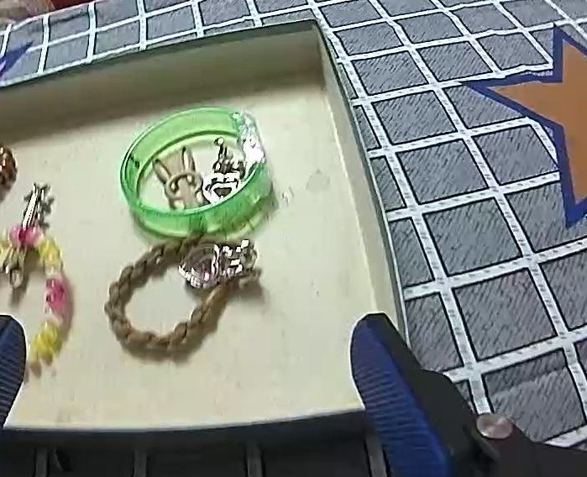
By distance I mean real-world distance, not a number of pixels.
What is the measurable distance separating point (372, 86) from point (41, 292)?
0.207 metres

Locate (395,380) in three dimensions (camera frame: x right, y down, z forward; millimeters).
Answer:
(21, 28, 98)

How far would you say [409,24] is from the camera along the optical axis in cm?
31.3

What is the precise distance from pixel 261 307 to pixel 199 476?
72 millimetres

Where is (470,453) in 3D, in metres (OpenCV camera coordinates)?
(0.031, 0.036, 0.079)

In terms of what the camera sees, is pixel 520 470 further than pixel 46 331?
No

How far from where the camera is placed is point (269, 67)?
0.926 feet

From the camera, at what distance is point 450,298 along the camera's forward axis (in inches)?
8.08

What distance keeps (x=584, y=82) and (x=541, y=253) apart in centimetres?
13.1

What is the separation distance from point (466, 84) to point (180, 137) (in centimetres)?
16.4

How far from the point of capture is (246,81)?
11.23 inches

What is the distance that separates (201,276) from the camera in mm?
214

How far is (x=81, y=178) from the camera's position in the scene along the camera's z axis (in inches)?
10.29

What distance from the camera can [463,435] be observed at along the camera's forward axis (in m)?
0.081

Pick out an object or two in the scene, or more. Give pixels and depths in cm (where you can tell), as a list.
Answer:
- beige tray (284,387): 19.0 cm
- grey checked cloth (536,287): 20.3 cm
- braided bracelet (170,303)
- pink-and-yellow bead bracelet (40,278)
- green bangle (195,173)

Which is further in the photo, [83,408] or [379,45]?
[379,45]

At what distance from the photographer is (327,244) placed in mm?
225

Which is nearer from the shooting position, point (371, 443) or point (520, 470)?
point (520, 470)
